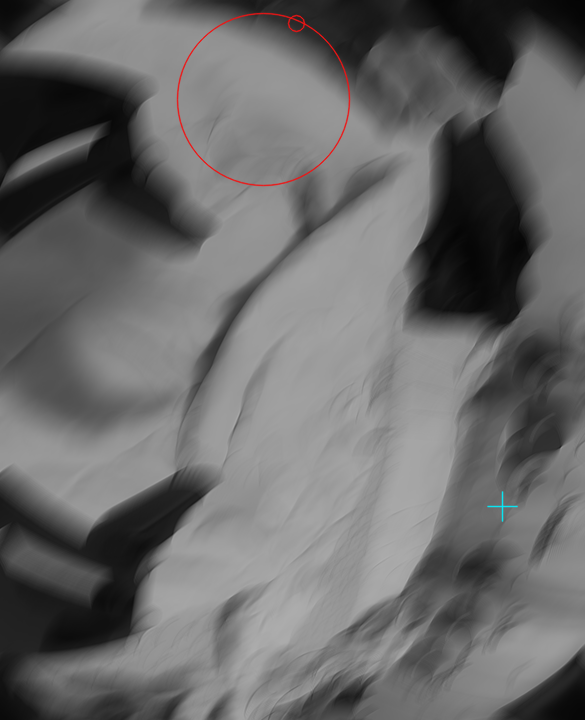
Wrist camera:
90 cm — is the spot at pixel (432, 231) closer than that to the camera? yes
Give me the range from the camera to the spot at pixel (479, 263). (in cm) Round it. 36
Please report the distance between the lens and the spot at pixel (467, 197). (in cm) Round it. 31
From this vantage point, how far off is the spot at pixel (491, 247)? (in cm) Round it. 33
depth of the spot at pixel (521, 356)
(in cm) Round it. 65
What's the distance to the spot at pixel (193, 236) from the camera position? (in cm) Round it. 9
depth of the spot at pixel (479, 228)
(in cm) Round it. 32
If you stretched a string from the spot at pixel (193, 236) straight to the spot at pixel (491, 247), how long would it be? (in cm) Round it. 46
